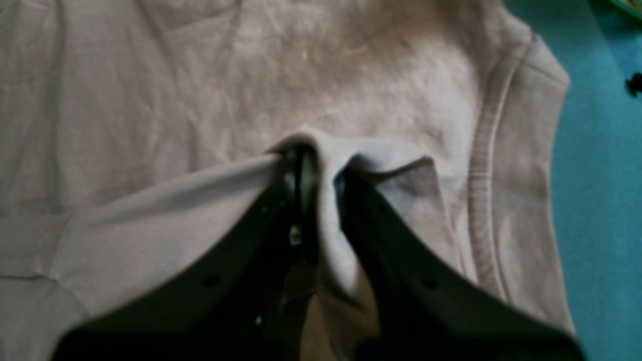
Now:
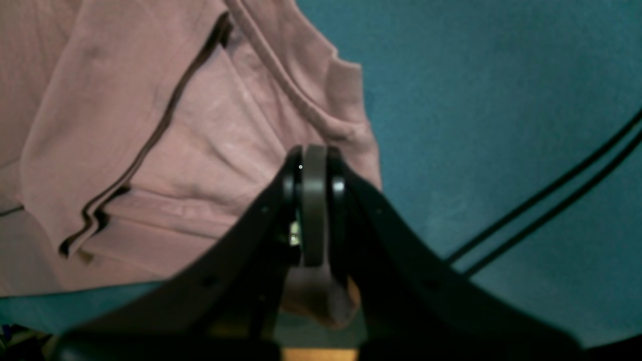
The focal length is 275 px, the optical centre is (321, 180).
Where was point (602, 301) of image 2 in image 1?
out of view
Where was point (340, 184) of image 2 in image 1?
moved
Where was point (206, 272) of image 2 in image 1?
on the gripper
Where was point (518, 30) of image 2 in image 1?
out of view
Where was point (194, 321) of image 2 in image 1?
on the gripper
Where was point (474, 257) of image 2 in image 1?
out of view
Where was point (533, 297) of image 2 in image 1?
out of view
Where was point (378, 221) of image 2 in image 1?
on the gripper
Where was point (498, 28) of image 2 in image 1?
out of view
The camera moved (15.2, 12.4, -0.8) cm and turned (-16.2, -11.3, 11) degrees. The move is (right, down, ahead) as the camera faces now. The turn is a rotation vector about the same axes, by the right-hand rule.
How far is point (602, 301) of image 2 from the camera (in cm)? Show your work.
Same point in image 1: out of view, so can't triangulate
Depth ≈ 10.6 cm
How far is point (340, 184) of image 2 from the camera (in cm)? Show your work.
Same point in image 1: it moved, so can't triangulate
Depth ≈ 9.4 cm
